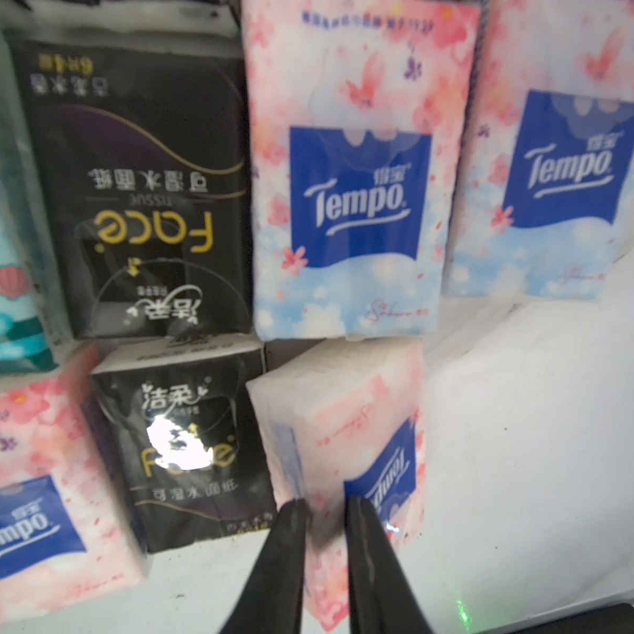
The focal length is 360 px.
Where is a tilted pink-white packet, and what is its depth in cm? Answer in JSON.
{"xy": [345, 417], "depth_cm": 8.9}
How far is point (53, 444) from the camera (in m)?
0.09
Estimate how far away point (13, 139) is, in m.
0.08
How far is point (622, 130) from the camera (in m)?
0.09
